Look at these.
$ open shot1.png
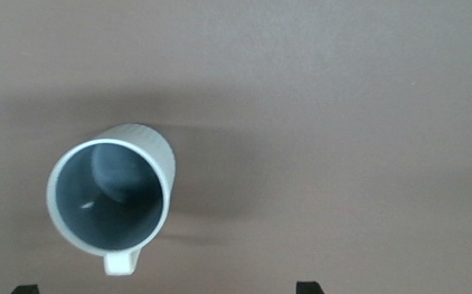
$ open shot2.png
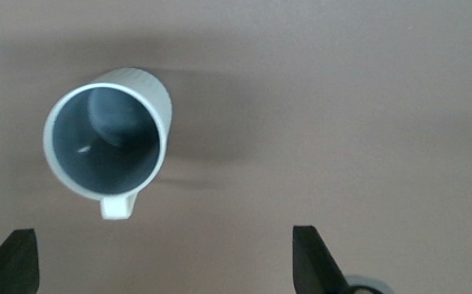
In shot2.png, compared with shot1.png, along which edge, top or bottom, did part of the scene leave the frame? top
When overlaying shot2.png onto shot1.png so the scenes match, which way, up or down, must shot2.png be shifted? down
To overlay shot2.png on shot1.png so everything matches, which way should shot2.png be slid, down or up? down
